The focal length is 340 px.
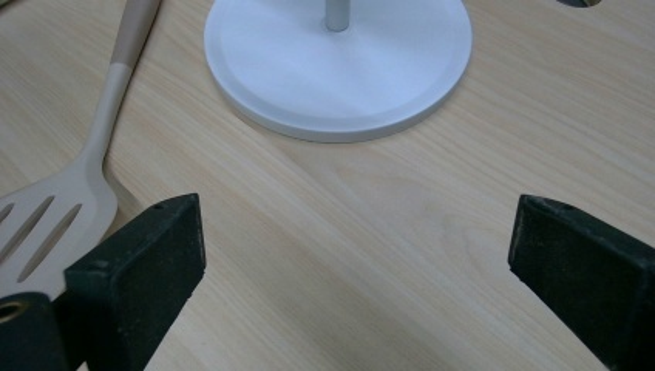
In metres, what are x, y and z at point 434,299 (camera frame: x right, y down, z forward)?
(0.060, 0.062, 0.185)

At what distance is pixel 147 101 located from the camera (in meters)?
0.25

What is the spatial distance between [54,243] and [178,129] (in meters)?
0.10

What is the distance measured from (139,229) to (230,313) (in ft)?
0.41

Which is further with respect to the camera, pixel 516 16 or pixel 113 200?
pixel 516 16

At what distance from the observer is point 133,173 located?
8.66 inches

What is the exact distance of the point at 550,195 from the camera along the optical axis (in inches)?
8.28

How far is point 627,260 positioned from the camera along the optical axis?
6.3 centimetres

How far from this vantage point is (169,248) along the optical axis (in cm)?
7.4

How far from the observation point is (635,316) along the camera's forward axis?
63mm

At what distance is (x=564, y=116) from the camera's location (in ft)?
0.77

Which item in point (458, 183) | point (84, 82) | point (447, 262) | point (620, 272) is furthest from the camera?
point (84, 82)

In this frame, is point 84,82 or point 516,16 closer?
point 84,82

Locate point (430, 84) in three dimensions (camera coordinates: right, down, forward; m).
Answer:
(0.073, -0.072, 0.234)

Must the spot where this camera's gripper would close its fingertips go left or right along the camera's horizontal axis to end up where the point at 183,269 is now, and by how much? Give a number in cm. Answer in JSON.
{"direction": "left", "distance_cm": 4.3}

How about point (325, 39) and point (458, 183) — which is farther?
point (325, 39)

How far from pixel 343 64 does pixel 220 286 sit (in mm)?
172

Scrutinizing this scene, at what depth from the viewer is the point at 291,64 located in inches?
9.65

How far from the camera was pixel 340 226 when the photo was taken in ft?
0.67

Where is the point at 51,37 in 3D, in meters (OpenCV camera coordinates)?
(-0.228, -0.123, 0.276)

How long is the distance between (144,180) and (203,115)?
0.06 metres

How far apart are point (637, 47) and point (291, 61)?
27.2 cm

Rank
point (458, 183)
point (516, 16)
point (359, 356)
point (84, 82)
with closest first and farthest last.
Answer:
point (359, 356) < point (458, 183) < point (84, 82) < point (516, 16)

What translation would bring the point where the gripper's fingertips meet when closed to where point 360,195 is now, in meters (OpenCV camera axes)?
(0.013, -0.003, 0.099)

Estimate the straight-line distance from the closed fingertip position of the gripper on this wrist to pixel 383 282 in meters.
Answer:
0.09

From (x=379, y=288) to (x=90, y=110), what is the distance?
0.24 meters

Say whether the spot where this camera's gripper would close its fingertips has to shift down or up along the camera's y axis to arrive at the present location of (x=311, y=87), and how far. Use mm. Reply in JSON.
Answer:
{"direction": "up", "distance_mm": 78}
